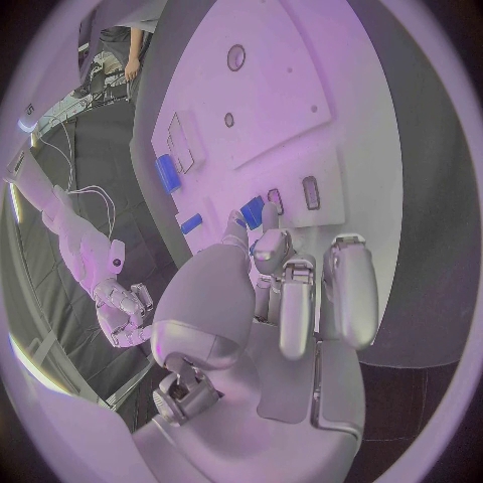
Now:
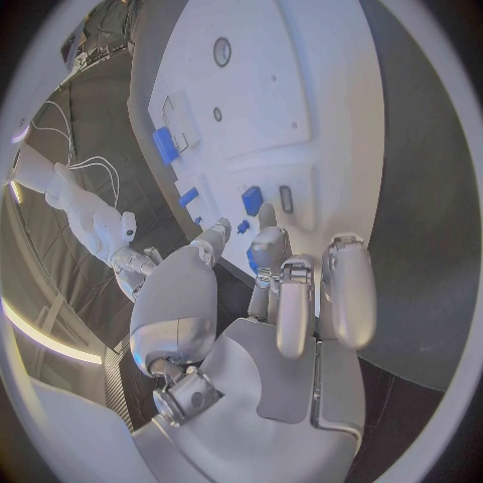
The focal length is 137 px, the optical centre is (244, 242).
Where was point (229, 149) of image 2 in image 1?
[242, 154]
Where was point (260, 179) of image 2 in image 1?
[278, 179]
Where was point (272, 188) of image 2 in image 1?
[293, 185]
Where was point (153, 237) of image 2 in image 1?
[151, 285]
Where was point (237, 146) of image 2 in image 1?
[252, 148]
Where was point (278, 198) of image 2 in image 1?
[300, 194]
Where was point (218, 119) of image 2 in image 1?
[230, 124]
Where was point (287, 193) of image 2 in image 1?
[311, 185]
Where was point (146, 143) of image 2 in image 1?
[146, 181]
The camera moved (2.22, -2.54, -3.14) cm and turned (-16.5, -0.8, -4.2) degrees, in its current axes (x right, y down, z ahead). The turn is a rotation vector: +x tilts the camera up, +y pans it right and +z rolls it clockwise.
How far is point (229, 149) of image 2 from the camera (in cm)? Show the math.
Same point in image 1: (242, 154)
Lens distortion: too large to triangulate
Estimated depth ~ 13.6 cm
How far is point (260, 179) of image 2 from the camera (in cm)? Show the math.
Same point in image 1: (278, 179)
Lens distortion: too large to triangulate
Estimated depth ~ 13.5 cm
